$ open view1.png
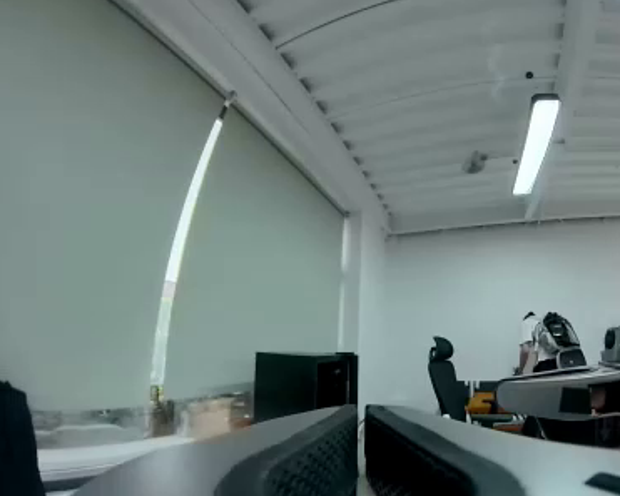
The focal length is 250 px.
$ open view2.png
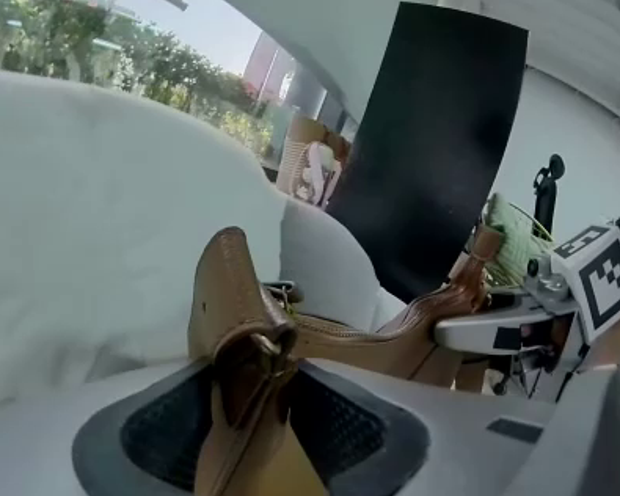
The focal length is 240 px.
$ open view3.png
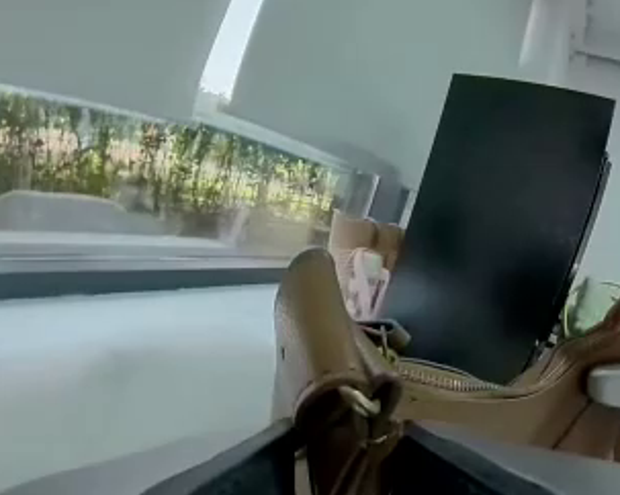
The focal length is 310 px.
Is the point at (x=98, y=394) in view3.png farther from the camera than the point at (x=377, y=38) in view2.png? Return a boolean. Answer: false
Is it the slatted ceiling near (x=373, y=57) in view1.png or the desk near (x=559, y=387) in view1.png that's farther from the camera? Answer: the slatted ceiling
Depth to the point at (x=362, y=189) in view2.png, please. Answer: 61 cm
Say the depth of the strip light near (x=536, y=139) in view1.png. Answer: 132 cm
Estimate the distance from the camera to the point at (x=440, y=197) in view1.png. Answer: 293 cm
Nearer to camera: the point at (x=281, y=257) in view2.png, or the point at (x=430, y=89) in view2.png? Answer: the point at (x=281, y=257) in view2.png
